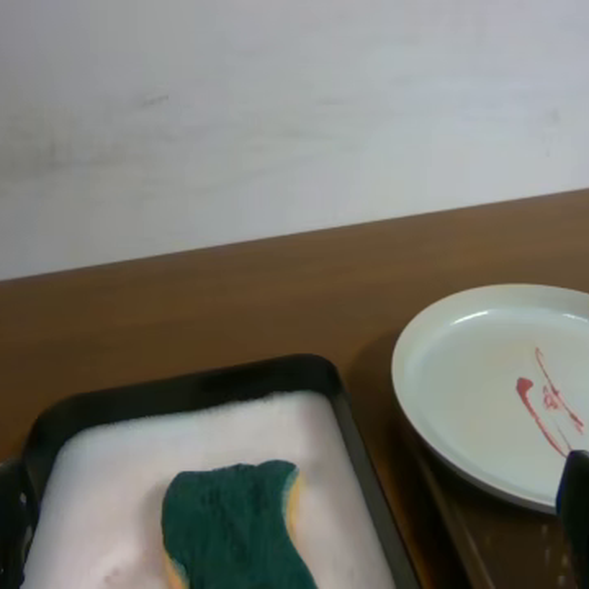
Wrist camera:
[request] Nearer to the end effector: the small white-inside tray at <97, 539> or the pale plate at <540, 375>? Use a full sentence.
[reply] Relative to the fingertips, the closer of the pale plate at <540, 375> and the small white-inside tray at <97, 539> is the small white-inside tray.
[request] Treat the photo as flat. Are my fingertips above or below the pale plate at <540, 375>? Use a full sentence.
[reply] The fingertips appear below the pale plate at <540, 375> in the photo.
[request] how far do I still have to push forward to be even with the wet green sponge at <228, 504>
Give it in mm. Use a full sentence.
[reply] Measured along the approach axis, the fingertips are short of the wet green sponge at <228, 504> by 121 mm.
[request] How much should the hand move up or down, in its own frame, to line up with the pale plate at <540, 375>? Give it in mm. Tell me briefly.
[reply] It's 129 mm down.
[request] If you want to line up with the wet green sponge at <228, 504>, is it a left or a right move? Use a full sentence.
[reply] Horizontally, the wet green sponge at <228, 504> is offset from the gripper to the left.
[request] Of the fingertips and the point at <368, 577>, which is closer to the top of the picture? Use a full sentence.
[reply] The fingertips are nearer the top of the picture than the point at <368, 577>.
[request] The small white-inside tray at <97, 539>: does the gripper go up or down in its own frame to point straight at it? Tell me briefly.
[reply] It's down in the gripper's frame.
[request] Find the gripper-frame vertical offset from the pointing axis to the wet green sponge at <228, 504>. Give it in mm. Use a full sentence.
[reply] In the gripper frame, the vertical correction needed to align with the wet green sponge at <228, 504> is 138 mm down.
